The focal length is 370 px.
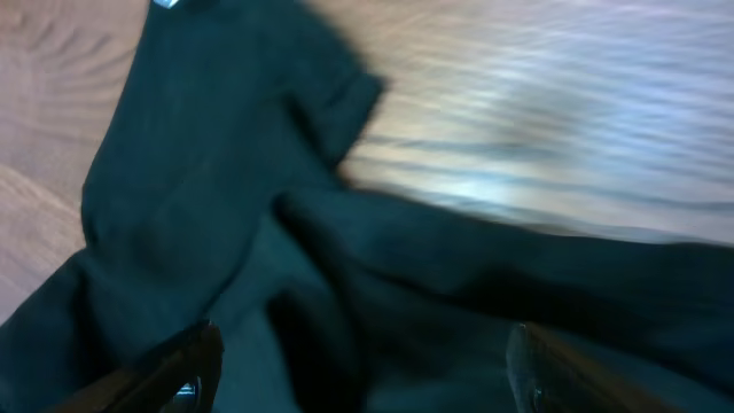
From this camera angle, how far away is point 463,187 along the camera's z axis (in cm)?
15.9

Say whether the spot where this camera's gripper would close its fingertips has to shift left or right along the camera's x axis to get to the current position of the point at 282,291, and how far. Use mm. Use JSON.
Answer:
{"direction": "left", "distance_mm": 39}

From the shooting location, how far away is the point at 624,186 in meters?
0.136

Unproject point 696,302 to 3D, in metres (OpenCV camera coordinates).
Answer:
(0.110, 0.032, 0.122)

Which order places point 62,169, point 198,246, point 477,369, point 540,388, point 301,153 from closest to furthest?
1. point 540,388
2. point 477,369
3. point 301,153
4. point 198,246
5. point 62,169

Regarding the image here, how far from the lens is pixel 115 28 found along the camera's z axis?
9.38 inches

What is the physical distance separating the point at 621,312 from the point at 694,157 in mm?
59

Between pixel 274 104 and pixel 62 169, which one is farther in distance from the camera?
pixel 62 169

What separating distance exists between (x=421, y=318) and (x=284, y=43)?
14.5cm

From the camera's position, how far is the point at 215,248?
20.3 cm

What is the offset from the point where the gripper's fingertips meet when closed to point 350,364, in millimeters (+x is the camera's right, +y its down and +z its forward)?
(-6, 39, 77)

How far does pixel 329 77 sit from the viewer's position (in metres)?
0.174

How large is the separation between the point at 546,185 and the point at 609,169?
2.2cm

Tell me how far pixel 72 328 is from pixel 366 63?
23.5cm

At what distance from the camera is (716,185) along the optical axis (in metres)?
0.126

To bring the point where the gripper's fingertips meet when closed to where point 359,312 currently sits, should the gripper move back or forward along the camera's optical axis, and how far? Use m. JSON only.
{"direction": "forward", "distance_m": 0.077}

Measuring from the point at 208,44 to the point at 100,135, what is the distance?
4.59 inches

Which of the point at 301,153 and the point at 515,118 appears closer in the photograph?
the point at 515,118

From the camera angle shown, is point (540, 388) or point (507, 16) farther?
point (507, 16)

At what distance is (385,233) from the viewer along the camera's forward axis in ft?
0.542

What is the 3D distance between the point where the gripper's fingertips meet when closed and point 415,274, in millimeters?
71

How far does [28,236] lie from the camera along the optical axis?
0.990 ft

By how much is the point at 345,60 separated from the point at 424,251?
3.70 inches

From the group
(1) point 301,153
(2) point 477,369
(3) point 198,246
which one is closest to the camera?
(2) point 477,369

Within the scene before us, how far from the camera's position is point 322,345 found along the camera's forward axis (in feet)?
0.570

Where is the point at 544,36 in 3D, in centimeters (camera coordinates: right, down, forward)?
(7.0, -6.5, 14.2)

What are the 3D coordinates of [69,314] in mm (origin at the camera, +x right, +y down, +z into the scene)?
(-180, 67, 226)
